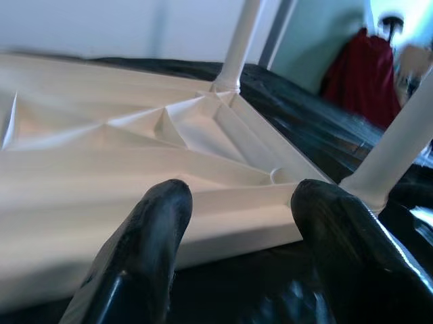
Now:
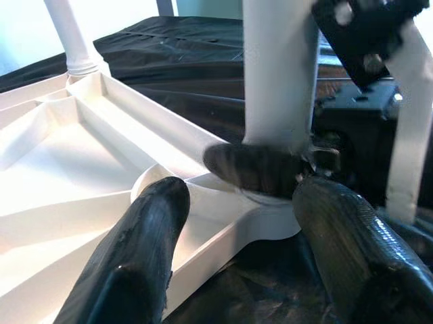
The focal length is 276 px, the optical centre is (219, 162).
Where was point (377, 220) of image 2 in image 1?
on the gripper
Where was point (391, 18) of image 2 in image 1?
out of view
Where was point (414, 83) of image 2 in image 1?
out of view
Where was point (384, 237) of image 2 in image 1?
on the gripper
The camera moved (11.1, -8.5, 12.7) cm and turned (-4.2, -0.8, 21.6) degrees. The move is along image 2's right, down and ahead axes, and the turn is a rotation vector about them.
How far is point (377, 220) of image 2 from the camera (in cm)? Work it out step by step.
Same point in image 1: it moves with the camera, so can't triangulate
Depth by eye: about 6.6 cm
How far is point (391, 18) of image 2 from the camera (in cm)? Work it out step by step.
Same point in image 1: out of view, so can't triangulate
Depth by eye: about 7.4 cm
